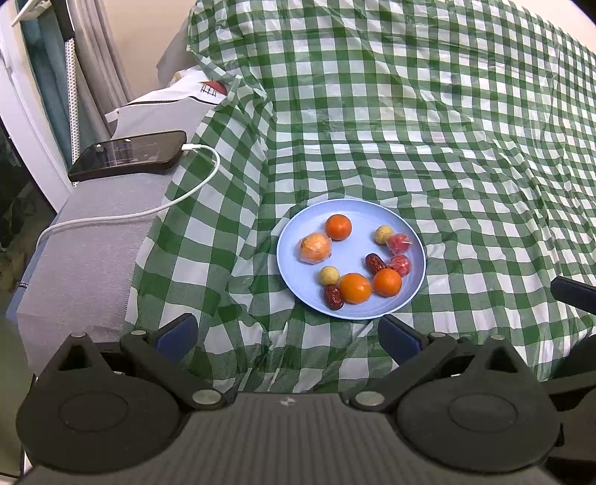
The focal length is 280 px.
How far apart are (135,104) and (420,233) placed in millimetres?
524

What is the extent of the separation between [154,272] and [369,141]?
523 mm

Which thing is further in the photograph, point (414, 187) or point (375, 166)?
point (375, 166)

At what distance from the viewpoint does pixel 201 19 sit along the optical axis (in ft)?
1.564

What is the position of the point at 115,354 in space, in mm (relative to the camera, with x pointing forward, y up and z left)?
(78, -37, 61)

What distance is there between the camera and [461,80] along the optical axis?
1.668 feet

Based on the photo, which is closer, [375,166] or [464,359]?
[464,359]

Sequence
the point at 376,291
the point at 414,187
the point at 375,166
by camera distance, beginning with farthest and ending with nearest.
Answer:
1. the point at 375,166
2. the point at 414,187
3. the point at 376,291

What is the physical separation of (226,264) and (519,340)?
394 millimetres

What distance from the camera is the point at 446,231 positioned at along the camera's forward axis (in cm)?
39.7

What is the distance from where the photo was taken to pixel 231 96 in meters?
0.393

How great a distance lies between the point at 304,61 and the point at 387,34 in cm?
22.1

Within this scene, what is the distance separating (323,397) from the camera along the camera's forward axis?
6.0cm

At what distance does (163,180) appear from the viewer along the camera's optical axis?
286mm

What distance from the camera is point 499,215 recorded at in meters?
0.409

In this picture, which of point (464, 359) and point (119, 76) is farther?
point (119, 76)

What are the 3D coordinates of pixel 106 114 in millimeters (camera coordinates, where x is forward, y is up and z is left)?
(640, 412, 561)

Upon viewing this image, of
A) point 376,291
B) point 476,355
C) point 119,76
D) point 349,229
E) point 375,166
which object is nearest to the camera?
point 476,355

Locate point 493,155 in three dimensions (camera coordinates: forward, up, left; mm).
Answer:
(503, 224, -490)

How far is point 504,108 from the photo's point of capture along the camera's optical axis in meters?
0.511

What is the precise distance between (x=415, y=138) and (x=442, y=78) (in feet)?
0.643

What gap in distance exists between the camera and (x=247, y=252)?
380mm

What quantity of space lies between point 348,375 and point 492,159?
0.588m
